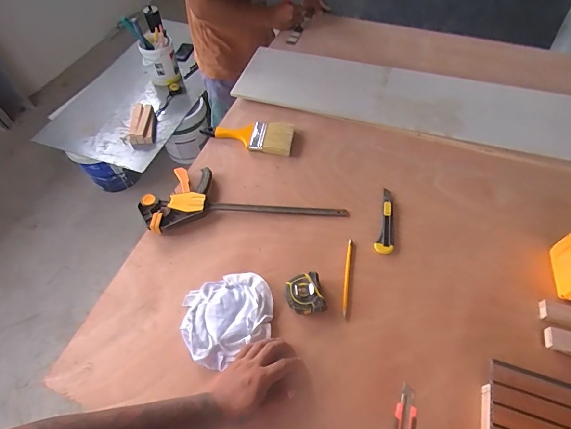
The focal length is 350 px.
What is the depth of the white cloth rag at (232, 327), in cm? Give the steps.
Edges: (224, 275), (224, 368)
Actual span across the view ≈ 17.2 cm
Span in the image = 368 - 275 = 93 px
Distance from the camera = focal length · actual span / span in the image = 350 · 17.2 / 93 = 64.7 cm
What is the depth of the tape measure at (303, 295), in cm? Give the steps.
Edges: (299, 274), (310, 314)
Actual span across the view ≈ 7.7 cm
Span in the image = √((310 - 299)² + (314 - 274)²) = 41 px
Distance from the camera = focal length · actual span / span in the image = 350 · 7.7 / 41 = 65.7 cm
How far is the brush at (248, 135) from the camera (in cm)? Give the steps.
Edges: (201, 130), (291, 145)
Actual span across the view ≈ 23.8 cm
Span in the image = √((291 - 201)² + (145 - 130)²) = 91 px
Distance from the camera = focal length · actual span / span in the image = 350 · 23.8 / 91 = 91.5 cm
